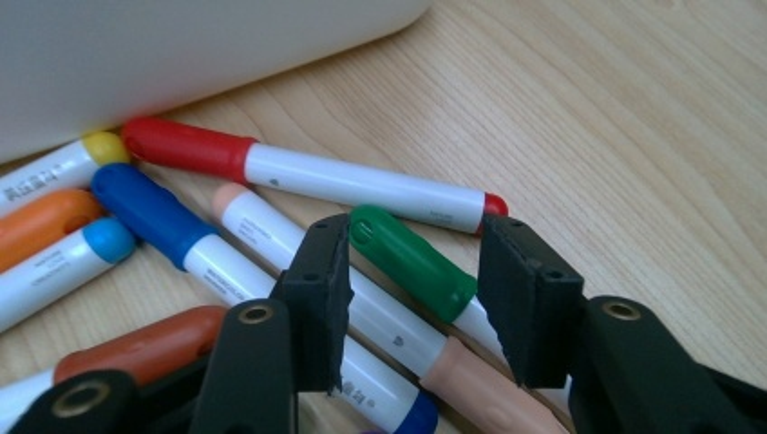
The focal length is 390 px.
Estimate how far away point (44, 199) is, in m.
0.126
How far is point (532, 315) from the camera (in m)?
0.069
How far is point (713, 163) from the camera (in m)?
0.156
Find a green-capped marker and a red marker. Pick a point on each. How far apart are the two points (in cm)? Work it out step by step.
Green-capped marker: at (438, 284), depth ≈ 12.1 cm
Red marker: at (169, 143), depth ≈ 13.4 cm
Offset in the image plane ≈ 10.2 cm
Depth offset = 13.4 - 12.1 = 1.3 cm
Straight-line distance = √(offset in the image plane² + depth offset²) = √(10.2² + 1.3²) = 10.3 cm
